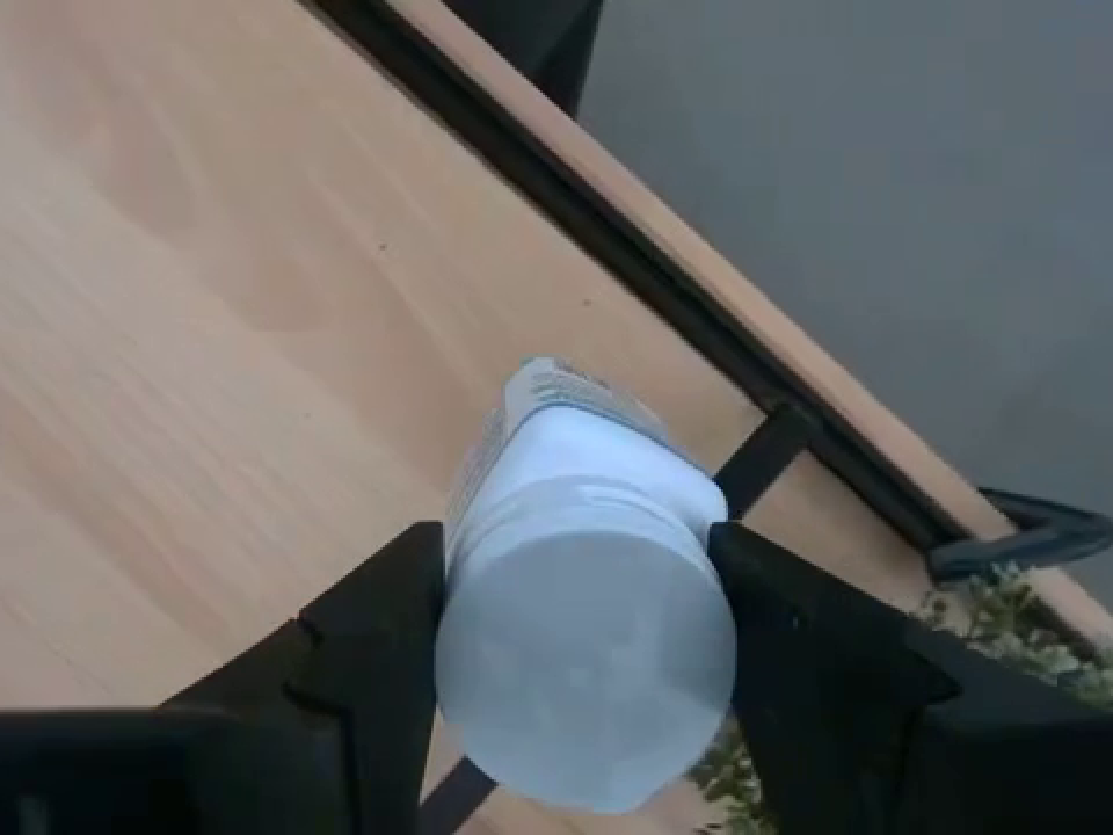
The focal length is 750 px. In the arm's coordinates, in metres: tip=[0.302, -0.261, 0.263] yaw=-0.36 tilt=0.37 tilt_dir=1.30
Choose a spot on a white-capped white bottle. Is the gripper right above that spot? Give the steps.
White-capped white bottle: at (585, 608)
Going straight down, the gripper lands at: (585, 549)
Offset right in the image ≈ -0.002 m
Offset up in the image ≈ -0.004 m
Image right, in the arm's axes = (cos(yaw), sin(yaw)) = (cos(-0.36), sin(-0.36)) = (0.936, -0.352)
Image up, in the arm's axes = (-sin(yaw), cos(yaw)) = (0.352, 0.936)
Move = offset right × image right + offset up × image up = -0.002 × (0.936, -0.352) + (-0.004) × (0.352, 0.936) = (-0.003, -0.003) m
Target = tip + move = (0.302, -0.261) + (-0.003, -0.003) = (0.299, -0.264) m
Distance to move = √((-0.003)² + (-0.003)²) = 0.004 m
Lined up (within 0.02 m)? 0.004 < 0.02, so yes
